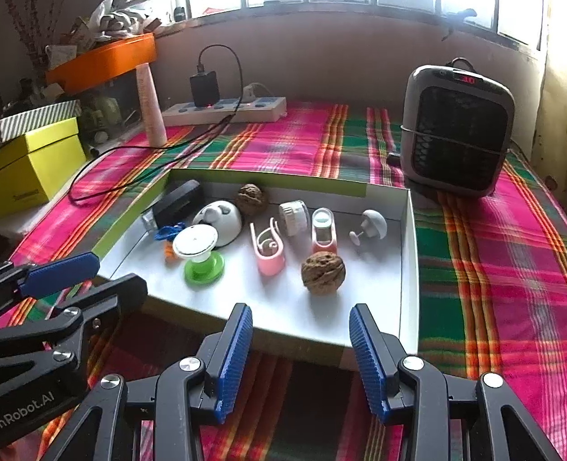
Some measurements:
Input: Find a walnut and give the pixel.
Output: column 323, row 272
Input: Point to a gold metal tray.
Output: not in this picture
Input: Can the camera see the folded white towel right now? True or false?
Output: false
